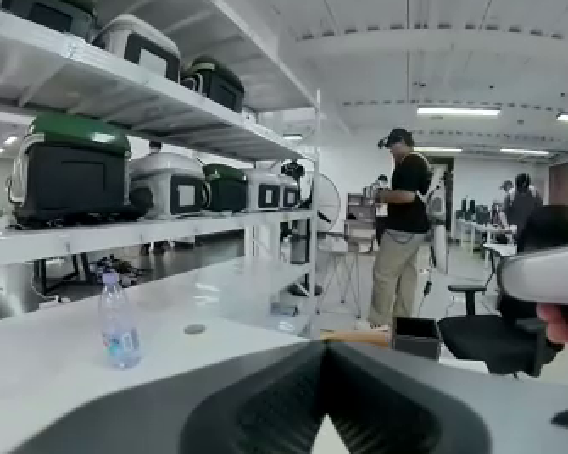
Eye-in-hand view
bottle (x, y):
<119, 331>
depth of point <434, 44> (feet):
6.2
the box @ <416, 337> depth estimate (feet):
1.3
